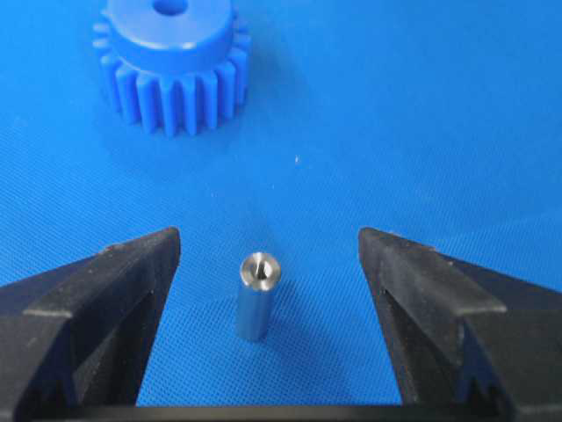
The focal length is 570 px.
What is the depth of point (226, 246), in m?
0.217
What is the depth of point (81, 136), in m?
0.239
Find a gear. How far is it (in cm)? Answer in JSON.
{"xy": [171, 61], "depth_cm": 21.6}
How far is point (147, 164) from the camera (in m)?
0.234
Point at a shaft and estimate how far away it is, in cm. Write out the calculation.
Location: (255, 300)
Opposite edges: (238, 295), (272, 298)
Apparent size = sqrt((272 - 238)^2 + (298 - 295)^2) = 34 px
Actual size ≈ 1.1 cm
Depth = focal length * actual size / apparent size = 570 * 1.1 / 34 = 18.4 cm
